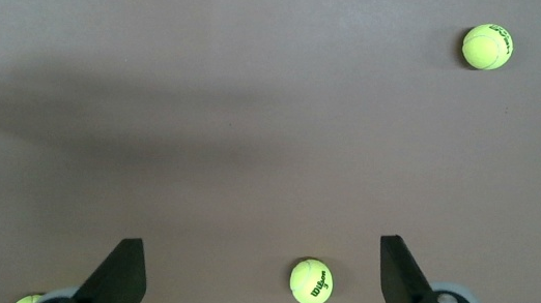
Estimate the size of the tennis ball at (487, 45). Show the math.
Real size ≈ 6.5 cm
Edges: (487, 24), (487, 69)
Apparent size = 69 - 24 = 45 px
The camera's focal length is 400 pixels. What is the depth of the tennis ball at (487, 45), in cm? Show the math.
Distance from the camera = focal length × real size / apparent size = 400 × 6.5 / 45 = 57.8 cm
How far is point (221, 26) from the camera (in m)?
0.609
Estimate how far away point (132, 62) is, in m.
0.618
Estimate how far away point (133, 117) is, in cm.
63.1
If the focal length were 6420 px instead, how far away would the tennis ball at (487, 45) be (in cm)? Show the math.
Distance from the camera = focal length × real size / apparent size = 6420 × 6.5 / 45 = 927.3 cm
